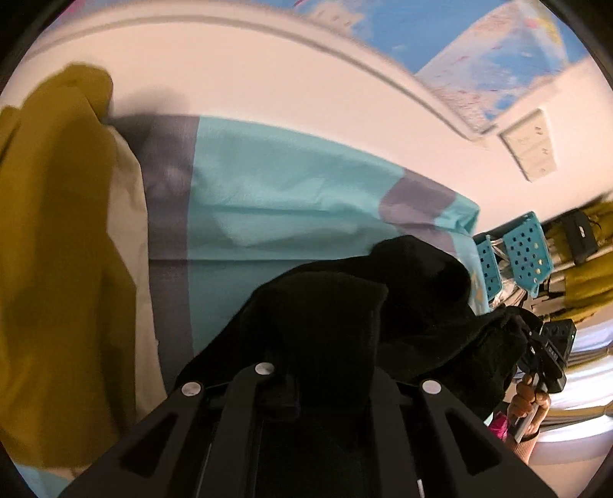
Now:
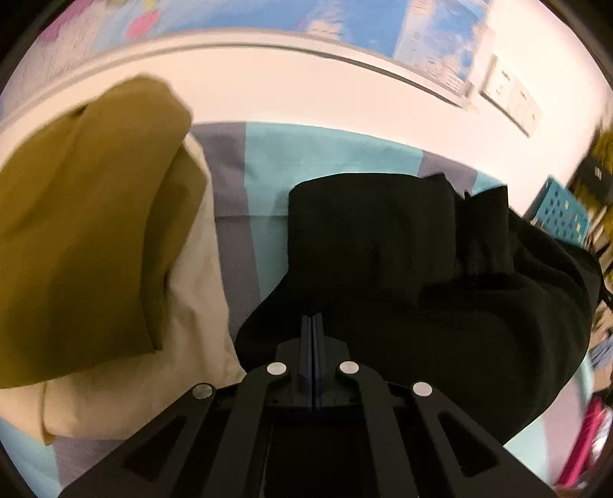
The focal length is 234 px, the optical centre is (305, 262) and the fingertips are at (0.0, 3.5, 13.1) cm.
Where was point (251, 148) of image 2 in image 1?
[200, 150]
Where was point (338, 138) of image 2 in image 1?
[306, 146]
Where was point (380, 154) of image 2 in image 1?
[352, 169]
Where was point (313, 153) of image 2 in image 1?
[274, 160]
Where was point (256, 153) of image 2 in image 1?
[207, 155]
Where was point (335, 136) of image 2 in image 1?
[303, 144]
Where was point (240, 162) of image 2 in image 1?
[188, 165]
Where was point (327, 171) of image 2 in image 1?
[286, 181]
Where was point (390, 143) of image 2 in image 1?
[369, 158]
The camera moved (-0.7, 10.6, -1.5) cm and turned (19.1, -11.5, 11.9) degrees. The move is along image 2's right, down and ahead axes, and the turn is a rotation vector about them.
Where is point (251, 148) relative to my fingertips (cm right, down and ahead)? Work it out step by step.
Match in image 1: (200, 150)
Lens distortion: large, but it has little effect on this depth
Without the rotation = (200, 150) rotated by (-19.1, 11.5, -11.9) degrees = (248, 255)
Disparity in y = 255 − 148 = 107 px
Pixels from centre = 255 − 262 = -7 px
Depth = (focal length × move down − pixels from centre × move ahead) ÷ disparity = (234 × 10.6 − (-7) × (-1.5)) ÷ 107 = (2480.4 − 10.5) ÷ 107 = 2469.9 ÷ 107 = 23.1 cm
Right of the camera ≈ -6.0 cm
Down from the camera ≈ -12.5 cm
Offset = (right, down, depth) − fingertips = (-6.0, -12.5, 23.1) − (0.0, 3.5, 13.1) = (-6.0, -16.0, 10.0) cm
If I closed now, would that point be between the fingertips? no
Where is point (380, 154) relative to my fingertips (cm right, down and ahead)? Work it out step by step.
Match in image 1: (352, 169)
Lens distortion: too large to triangulate
Depth by eye ≈ 27.8 cm
Right of the camera ≈ 10.0 cm
Down from the camera ≈ -14.4 cm
Offset = (right, down, depth) − fingertips = (10.0, -14.4, 27.8) − (0.0, 3.5, 13.1) = (10.0, -17.9, 14.7) cm
If I closed now, would that point be between the fingertips? no
